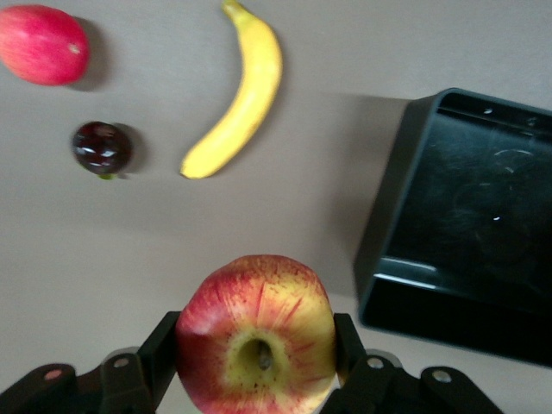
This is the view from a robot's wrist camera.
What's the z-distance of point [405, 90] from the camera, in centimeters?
Maybe 36.4 centimeters.

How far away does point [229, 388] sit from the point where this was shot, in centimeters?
About 12.7 centimeters.

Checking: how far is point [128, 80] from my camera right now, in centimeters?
Depth: 37.8 centimeters.

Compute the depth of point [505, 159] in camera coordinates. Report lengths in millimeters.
It's 381 millimeters away.

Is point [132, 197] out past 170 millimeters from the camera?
Yes

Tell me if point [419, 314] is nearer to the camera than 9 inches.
No

